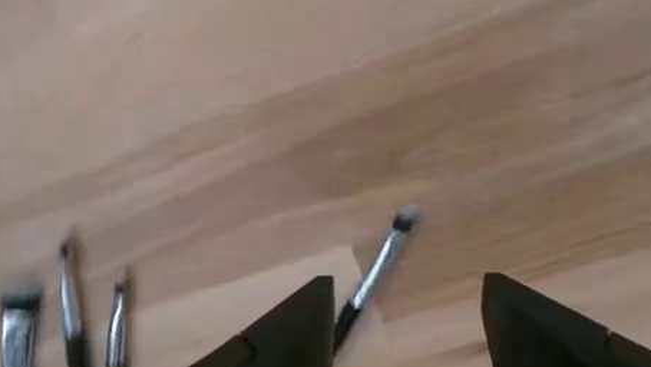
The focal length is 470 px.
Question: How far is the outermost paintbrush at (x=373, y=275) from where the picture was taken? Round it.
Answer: around 15 cm

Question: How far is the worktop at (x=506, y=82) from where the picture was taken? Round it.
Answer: around 13 cm

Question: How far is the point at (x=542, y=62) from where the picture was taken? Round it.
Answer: around 13 cm

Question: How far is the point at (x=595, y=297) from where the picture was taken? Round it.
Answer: around 14 cm

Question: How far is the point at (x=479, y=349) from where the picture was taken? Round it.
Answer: around 16 cm

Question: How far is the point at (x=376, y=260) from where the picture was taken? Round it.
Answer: around 15 cm

